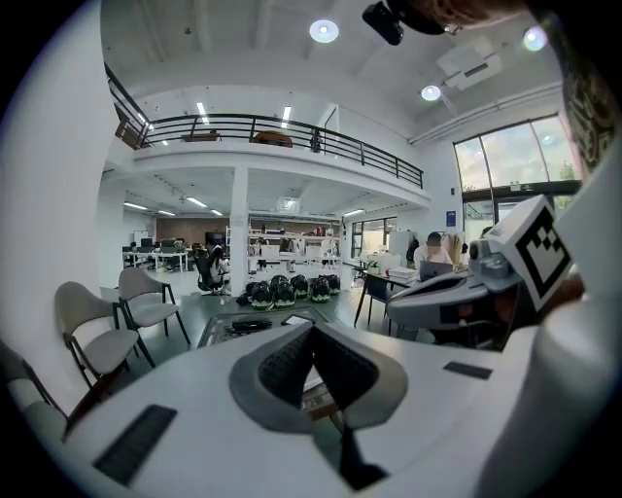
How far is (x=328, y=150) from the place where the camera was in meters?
2.99

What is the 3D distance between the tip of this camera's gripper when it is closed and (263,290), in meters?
2.11

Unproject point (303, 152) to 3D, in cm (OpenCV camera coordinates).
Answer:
(-15.1, -183.4, 246.9)

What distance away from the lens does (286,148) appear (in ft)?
7.77

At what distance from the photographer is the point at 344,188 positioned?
3.79 metres

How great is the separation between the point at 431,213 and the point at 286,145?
448.3 cm

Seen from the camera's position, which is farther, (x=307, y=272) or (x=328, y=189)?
(x=328, y=189)

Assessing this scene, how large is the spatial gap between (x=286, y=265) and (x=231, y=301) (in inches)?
54.38

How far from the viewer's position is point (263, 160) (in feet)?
7.72

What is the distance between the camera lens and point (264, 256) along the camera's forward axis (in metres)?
2.59

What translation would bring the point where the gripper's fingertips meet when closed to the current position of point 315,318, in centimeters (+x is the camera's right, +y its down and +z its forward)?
(1.2, 33.5, 65.4)

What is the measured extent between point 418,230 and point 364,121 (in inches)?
147.26

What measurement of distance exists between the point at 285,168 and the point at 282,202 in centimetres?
64.6

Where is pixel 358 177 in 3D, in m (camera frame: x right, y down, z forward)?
(1.021, -1.571, 2.943)

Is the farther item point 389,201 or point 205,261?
point 389,201

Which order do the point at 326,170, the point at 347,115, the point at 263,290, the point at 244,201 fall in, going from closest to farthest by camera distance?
the point at 263,290 < the point at 244,201 < the point at 326,170 < the point at 347,115

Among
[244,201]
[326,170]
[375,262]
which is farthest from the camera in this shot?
[326,170]

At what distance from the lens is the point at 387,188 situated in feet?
10.54

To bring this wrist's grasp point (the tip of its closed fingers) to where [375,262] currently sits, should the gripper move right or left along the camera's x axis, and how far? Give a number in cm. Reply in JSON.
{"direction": "right", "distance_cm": 69.7}

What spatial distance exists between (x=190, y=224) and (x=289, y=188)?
5270mm

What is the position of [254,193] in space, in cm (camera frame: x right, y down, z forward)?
(-189.1, -183.5, 444.4)

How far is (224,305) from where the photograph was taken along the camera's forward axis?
2094 mm

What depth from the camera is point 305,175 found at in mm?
2642

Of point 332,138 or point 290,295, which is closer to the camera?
point 290,295

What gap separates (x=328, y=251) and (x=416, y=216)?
137.39 inches

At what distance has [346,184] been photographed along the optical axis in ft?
9.76

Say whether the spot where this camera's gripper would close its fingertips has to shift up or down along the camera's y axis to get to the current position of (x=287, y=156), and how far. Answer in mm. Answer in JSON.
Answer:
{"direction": "up", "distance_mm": 1754}
